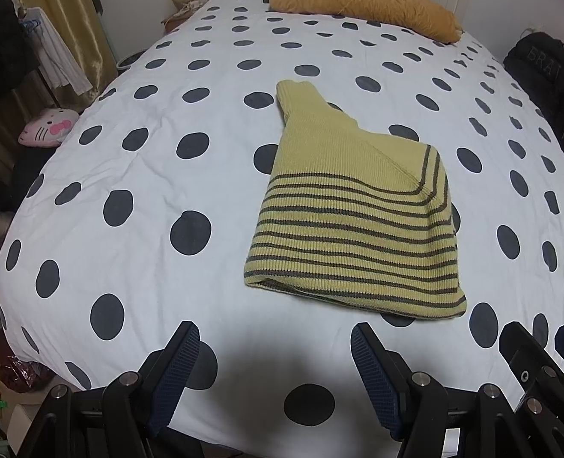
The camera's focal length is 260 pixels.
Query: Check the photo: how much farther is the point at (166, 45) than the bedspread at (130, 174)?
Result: ~11.1 inches
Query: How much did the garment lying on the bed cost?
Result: Can't tell from the photo.
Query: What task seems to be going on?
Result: Folding a piece of clothing.
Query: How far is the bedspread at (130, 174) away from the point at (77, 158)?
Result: ~7.3 inches
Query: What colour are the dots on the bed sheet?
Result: The dots are black.
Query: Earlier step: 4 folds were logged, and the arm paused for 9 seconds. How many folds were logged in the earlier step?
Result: 4 folds
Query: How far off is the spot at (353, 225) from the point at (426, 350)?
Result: ~7.4 inches
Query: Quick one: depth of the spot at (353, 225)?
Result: ~12.0 inches
